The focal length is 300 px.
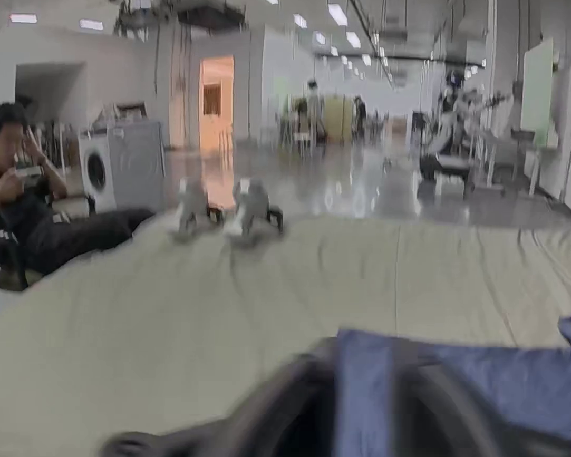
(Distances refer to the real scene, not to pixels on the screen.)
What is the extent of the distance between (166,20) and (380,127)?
5.896 metres

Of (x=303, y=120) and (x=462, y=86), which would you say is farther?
(x=303, y=120)

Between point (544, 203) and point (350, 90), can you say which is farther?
point (350, 90)

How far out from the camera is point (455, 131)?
339.5 centimetres

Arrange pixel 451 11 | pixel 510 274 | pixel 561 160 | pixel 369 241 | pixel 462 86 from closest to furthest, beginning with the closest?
pixel 510 274 → pixel 369 241 → pixel 561 160 → pixel 462 86 → pixel 451 11

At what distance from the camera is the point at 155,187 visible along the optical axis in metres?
2.575

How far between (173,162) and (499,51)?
671.0 centimetres

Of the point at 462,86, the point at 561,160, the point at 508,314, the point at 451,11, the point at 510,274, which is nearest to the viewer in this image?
the point at 508,314

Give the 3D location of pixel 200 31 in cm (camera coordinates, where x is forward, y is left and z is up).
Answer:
(652.4, 247.5, 486.2)

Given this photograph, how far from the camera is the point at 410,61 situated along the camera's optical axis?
5.888 m

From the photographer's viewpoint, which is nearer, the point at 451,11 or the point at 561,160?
the point at 561,160

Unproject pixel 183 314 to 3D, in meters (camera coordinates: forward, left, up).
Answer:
(0.588, 0.215, -0.172)

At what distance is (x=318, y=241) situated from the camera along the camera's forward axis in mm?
901

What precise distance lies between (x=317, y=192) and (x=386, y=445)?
331.5cm

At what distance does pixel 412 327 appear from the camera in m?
0.500

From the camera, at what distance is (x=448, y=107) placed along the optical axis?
328.7 centimetres

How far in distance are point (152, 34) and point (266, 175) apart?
17.040 ft

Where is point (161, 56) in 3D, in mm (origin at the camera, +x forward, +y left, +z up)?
(6208, 3235, 3976)

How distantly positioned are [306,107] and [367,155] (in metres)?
1.663

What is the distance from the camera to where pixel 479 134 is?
3257 millimetres

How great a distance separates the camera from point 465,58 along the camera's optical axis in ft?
17.252

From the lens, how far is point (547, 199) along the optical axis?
8.780ft

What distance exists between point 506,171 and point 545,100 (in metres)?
1.909
